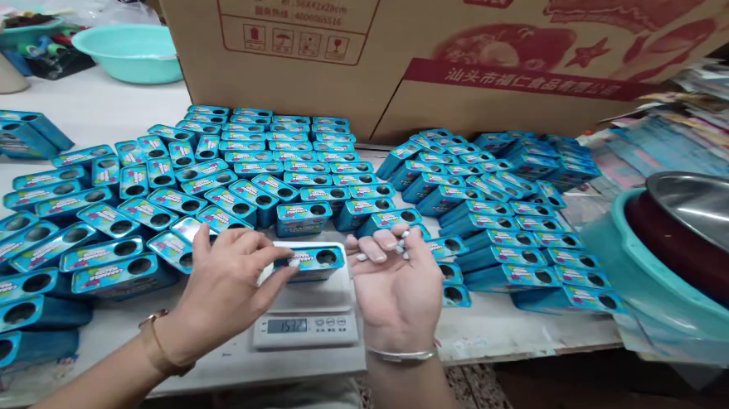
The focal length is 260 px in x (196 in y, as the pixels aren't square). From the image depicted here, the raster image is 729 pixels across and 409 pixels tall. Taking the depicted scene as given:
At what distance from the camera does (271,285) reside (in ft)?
0.825

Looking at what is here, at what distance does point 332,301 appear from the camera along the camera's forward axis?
379mm

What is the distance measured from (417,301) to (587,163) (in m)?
0.705

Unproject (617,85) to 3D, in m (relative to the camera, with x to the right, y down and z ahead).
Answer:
(0.510, -0.330, 0.612)

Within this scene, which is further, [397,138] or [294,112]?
[397,138]

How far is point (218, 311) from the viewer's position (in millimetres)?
201

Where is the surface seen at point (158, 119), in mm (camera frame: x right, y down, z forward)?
(-623, -341, 647)

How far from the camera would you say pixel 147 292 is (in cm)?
32.1

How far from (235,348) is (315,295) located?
12.9 centimetres

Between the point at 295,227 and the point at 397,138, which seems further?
the point at 397,138

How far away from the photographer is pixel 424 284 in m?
0.245

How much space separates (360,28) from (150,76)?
0.662 metres

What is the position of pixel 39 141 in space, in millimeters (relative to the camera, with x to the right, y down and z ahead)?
(-595, -150, 355)

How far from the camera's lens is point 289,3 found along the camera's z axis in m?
0.323

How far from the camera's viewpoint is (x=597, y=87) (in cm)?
61.1

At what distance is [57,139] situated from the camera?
38.1cm

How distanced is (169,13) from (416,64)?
1.372 ft

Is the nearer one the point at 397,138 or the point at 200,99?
the point at 200,99

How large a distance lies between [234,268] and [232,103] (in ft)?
1.574

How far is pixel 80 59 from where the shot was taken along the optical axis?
0.520 meters

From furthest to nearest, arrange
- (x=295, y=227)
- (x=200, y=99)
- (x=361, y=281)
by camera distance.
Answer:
(x=200, y=99) → (x=295, y=227) → (x=361, y=281)

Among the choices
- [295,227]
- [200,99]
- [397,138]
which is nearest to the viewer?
[295,227]

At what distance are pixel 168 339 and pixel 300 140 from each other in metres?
0.430
